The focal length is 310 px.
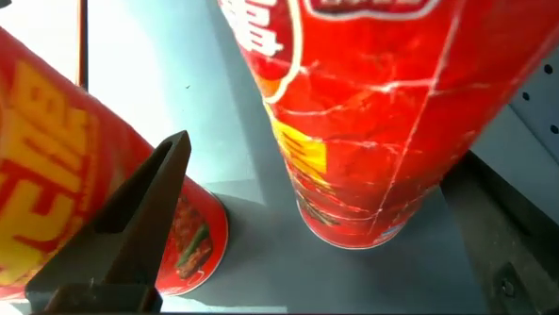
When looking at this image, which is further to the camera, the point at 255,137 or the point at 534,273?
the point at 255,137

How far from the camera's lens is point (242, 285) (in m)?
0.182

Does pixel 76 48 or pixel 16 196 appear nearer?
pixel 16 196

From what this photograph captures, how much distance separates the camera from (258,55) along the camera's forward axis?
0.044 metres

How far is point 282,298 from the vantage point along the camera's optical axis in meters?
0.176

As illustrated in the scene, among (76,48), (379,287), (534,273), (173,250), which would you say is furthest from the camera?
(76,48)

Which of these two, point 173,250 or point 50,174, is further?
point 173,250

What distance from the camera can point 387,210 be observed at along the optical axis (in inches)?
3.56

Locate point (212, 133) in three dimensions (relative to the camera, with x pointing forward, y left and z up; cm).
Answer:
(22.9, 5.0, 1.8)

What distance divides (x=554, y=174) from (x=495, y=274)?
14.6 centimetres

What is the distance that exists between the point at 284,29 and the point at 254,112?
196mm

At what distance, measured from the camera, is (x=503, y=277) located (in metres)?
0.078

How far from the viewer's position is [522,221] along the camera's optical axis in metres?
0.076

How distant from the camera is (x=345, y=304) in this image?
17.0 cm

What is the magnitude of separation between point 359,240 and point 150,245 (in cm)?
9.4

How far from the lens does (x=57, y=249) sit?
80 millimetres

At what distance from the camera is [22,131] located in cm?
7.0

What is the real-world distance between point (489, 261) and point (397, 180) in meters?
0.045

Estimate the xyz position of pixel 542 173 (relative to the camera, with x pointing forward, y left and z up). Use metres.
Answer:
(0.182, -0.158, -0.009)

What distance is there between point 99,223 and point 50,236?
11 mm

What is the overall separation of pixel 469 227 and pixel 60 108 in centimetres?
12.4

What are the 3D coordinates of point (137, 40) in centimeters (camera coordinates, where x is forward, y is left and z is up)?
(28.4, 13.2, 10.9)

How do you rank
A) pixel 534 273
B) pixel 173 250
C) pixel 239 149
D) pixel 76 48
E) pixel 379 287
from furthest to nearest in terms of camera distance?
pixel 76 48, pixel 239 149, pixel 379 287, pixel 173 250, pixel 534 273
